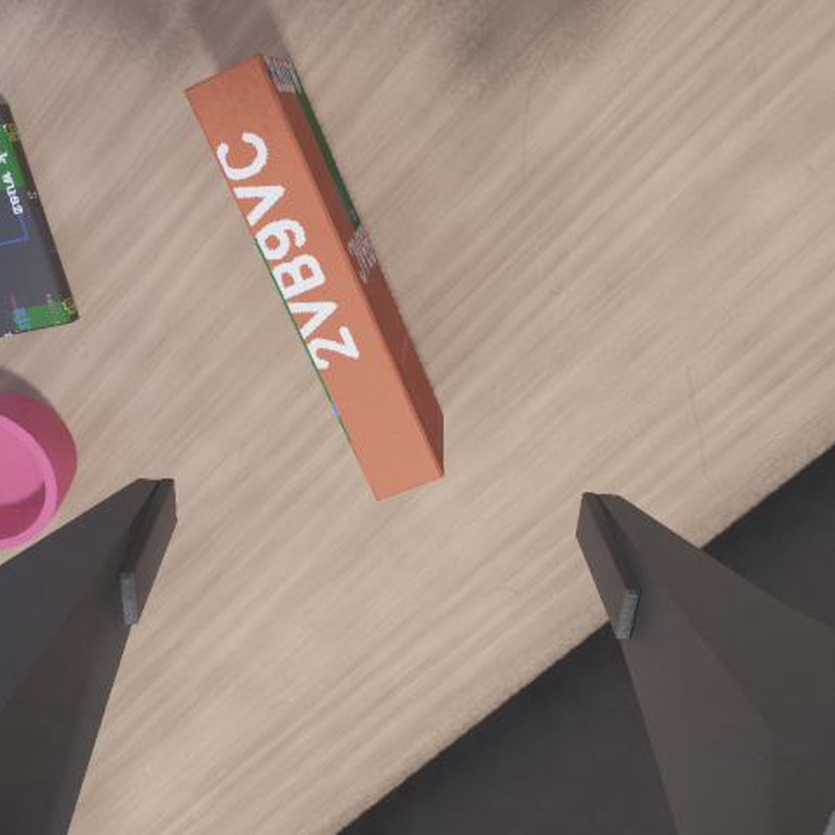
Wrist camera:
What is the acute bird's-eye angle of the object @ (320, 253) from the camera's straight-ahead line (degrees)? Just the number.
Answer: 26
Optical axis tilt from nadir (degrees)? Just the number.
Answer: 20
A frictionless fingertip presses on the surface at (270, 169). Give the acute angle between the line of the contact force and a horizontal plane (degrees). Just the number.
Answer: 90
